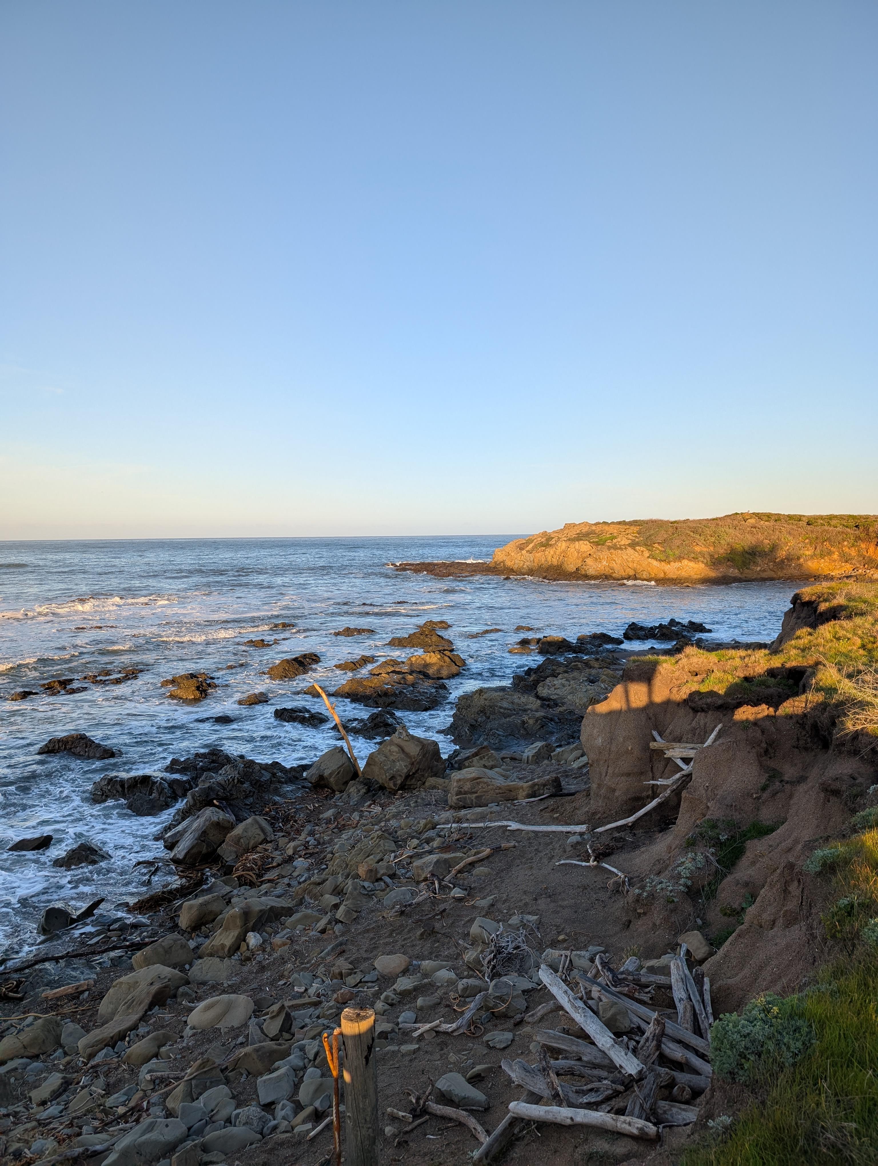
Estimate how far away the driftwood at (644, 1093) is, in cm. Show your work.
Endpoints: (653, 1067), (636, 1118)
Physical span ≈ 33.9 cm
Span in the image = √((653 - 636)² + (1118 - 1067)²) = 54 px
Focal length ≈ 650 px
Depth = focal length · physical span / span in the image = 650 · 33.9 / 54 = 408.1 cm
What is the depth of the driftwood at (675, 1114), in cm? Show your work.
Endpoints: (653, 1111), (696, 1119)
Physical span ≈ 26.8 cm
Span in the image = √((696 - 653)² + (1119 - 1111)²) = 44 px
Depth = focal length · physical span / span in the image = 650 · 26.8 / 44 = 395.9 cm
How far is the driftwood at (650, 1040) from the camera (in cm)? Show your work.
Endpoints: (663, 1019), (642, 1064)
Physical span ≈ 34.3 cm
Span in the image = √((663 - 642)² + (1064 - 1019)²) = 50 px
Depth = focal length · physical span / span in the image = 650 · 34.3 / 50 = 445.9 cm
